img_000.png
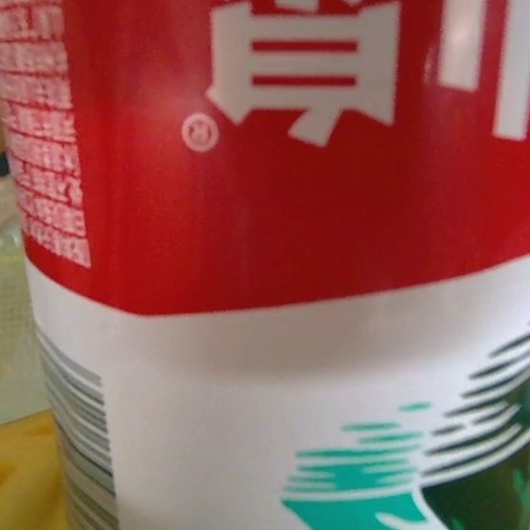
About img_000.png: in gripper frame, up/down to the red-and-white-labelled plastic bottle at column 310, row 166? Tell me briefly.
Looks like 5.6 cm up.

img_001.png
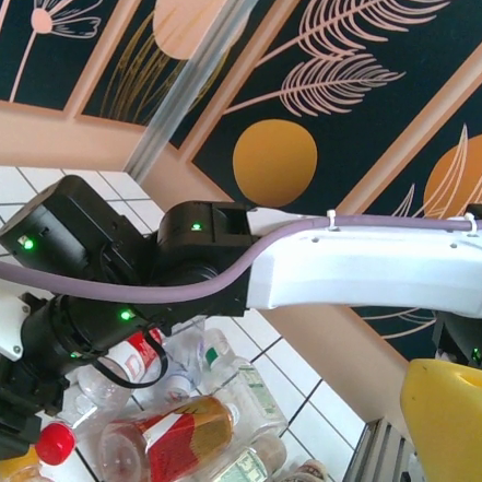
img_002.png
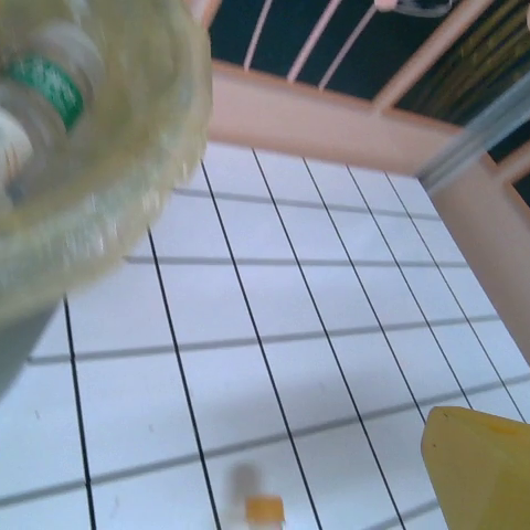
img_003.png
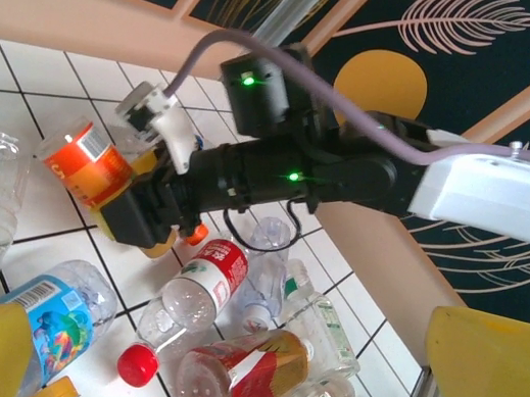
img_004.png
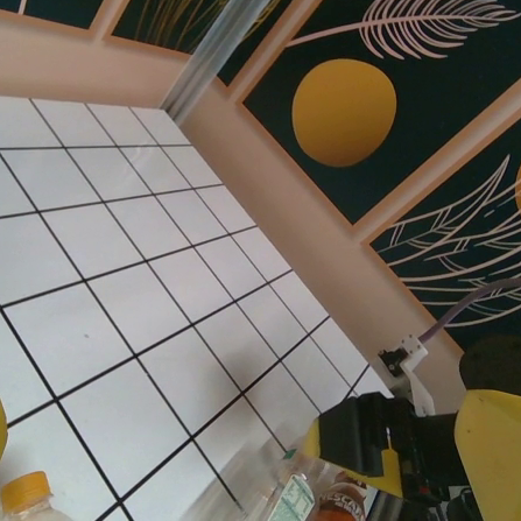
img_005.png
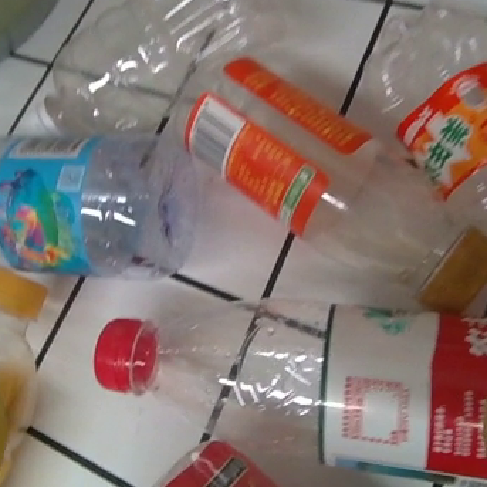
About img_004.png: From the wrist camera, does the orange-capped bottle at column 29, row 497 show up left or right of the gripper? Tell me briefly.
Left!

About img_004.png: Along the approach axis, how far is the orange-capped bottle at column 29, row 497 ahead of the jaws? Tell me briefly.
The orange-capped bottle at column 29, row 497: 12.6 cm.

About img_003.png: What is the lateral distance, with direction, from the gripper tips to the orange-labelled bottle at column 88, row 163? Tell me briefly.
Estimate: 11.8 cm left.

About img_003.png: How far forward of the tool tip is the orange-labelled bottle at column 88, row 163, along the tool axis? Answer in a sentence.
That'd be 24.8 cm.

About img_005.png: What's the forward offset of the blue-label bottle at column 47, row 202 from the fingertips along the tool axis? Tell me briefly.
Something like 15.7 cm.

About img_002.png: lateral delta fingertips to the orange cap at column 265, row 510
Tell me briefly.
4.7 cm right, roughly.

